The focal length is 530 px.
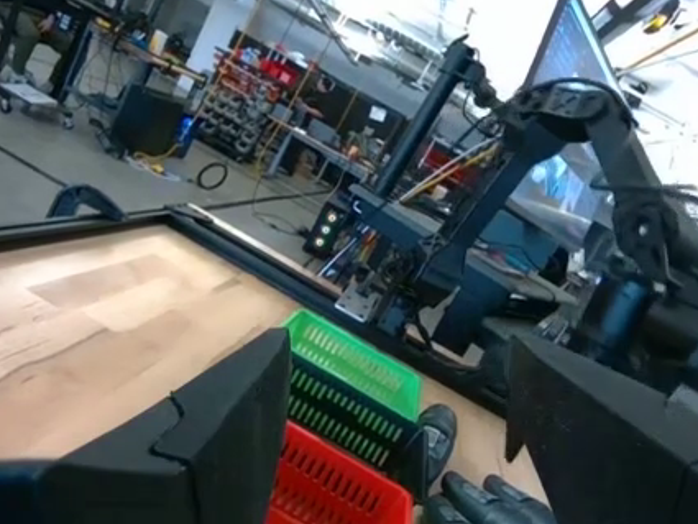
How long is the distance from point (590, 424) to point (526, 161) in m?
0.654

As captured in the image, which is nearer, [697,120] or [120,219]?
[120,219]

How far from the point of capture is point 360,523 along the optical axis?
33.7 cm

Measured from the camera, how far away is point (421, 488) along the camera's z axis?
0.424 meters

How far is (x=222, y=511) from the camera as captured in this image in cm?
6.7

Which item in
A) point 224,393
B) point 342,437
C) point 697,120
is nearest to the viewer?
point 224,393

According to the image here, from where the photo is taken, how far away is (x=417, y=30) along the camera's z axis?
4583 millimetres

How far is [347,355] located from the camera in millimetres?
500

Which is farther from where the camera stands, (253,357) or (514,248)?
(514,248)

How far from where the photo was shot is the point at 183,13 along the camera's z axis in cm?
449.7

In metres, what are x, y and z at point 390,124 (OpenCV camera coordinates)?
(0.355, -1.189, 4.585)

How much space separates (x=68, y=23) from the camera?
12.194ft

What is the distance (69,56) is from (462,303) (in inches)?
149.63

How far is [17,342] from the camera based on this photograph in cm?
41.0

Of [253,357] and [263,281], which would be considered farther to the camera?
[263,281]

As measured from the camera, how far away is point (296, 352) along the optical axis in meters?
0.448

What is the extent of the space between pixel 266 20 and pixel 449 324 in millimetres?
4303

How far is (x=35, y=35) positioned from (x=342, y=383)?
13.997 ft

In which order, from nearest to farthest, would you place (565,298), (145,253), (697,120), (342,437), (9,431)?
(9,431)
(342,437)
(145,253)
(565,298)
(697,120)

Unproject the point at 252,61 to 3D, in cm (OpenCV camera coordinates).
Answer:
(-83.6, -172.9, 458.0)

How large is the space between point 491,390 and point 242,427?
2.650 ft

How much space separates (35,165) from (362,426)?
124.43 inches

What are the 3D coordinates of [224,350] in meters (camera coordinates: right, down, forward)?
(-0.128, 0.091, 0.548)
